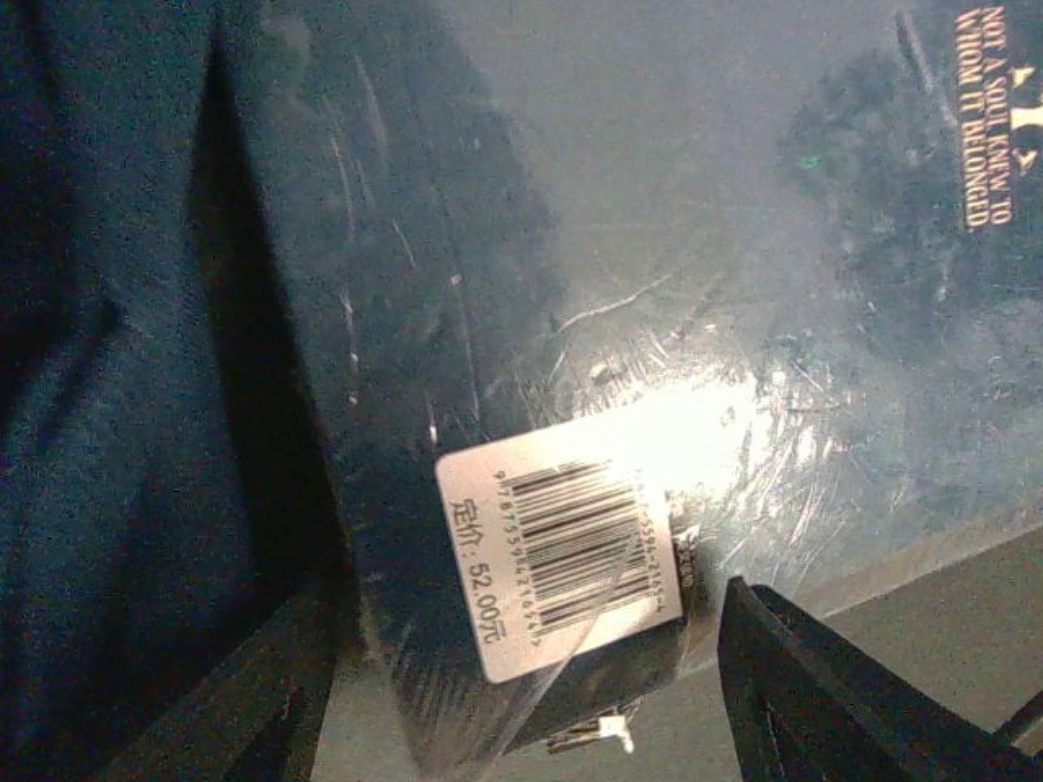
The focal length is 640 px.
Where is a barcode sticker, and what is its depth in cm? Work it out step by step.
Pixel: (556, 512)
Opposite edges: (461, 572), (667, 517)
Size in pixels = √((667 − 461)² + (572 − 517)²) = 213 px
Actual size ≈ 3.3 cm
Distance from the camera = focal length × actual size / size in pixels = 640 × 3.3 / 213 = 9.9 cm
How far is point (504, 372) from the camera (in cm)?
8.9
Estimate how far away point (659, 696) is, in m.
0.122
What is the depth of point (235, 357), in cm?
8.5
